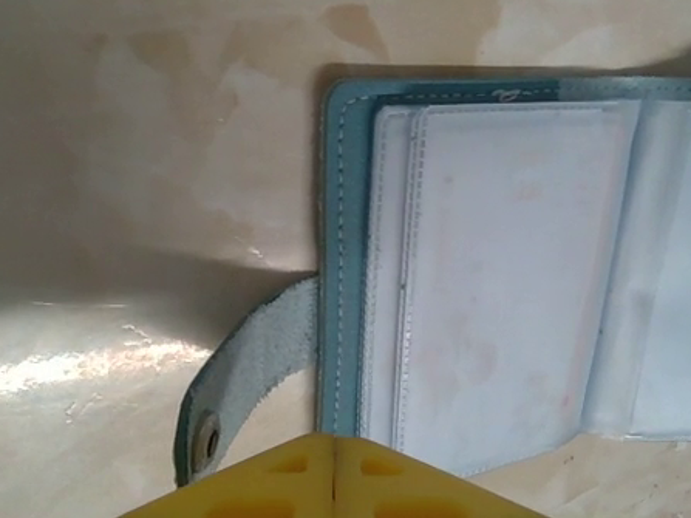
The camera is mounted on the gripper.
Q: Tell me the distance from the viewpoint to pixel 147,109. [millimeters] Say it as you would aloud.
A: one hundred seven millimetres
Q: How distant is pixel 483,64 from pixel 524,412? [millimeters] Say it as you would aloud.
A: ninety millimetres
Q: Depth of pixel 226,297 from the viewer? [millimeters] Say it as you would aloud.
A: one hundred twenty-six millimetres
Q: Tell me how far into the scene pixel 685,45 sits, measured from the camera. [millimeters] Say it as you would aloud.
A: one hundred fifty-four millimetres
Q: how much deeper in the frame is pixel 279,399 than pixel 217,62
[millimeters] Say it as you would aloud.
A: thirty-one millimetres
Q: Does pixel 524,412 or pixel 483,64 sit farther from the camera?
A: pixel 524,412
